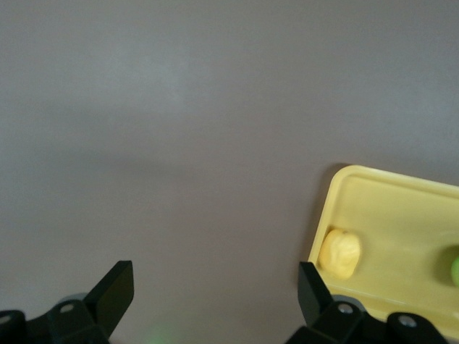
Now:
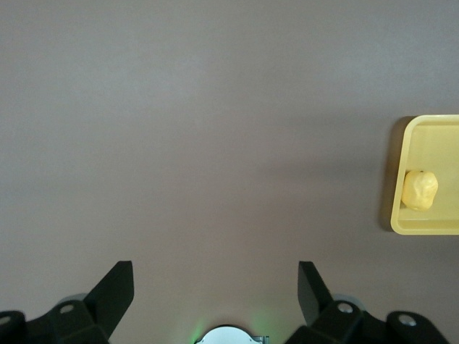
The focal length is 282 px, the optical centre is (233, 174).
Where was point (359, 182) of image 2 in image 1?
[275, 225]
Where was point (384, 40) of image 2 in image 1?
[329, 68]
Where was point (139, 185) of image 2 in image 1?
[46, 167]
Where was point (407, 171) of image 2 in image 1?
[331, 227]
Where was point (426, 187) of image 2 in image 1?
[344, 253]
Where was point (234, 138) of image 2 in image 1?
[146, 142]
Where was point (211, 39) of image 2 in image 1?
[139, 29]
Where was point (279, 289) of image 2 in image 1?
[169, 320]
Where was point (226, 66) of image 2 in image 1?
[151, 61]
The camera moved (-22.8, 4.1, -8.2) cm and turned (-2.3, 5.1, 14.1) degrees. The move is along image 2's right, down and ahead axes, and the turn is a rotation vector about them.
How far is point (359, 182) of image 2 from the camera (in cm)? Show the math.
Same point in image 1: (275, 225)
Lens distortion: small
Corrected for the turn = (275, 225) rotated by (2.3, -5.1, -14.1) degrees = (259, 205)
Shift in x = 259 - 359 = -100 px
Pixels from centre = 259 - 233 = 26 px
Depth = (focal length · move right - pixels from centre · move ahead) / shift = (282 · (-22.8) - 26 · (-8.2)) / (-100) = (-6429.6 - (-213.2)) / (-100) = -6216.4 / (-100) = 62.2 cm
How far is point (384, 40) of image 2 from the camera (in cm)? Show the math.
Same point in image 1: (329, 68)
Lens distortion: small
Corrected for the turn = (329, 68) rotated by (2.3, -5.1, -14.1) degrees = (274, 40)
Shift in x = 274 - 384 = -110 px
Pixels from centre = 274 - 233 = 41 px
Depth = (focal length · move right - pixels from centre · move ahead) / shift = (282 · (-22.8) - 41 · (-8.2)) / (-110) = (-6429.6 - (-336.2)) / (-110) = -6093.4 / (-110) = 55.4 cm
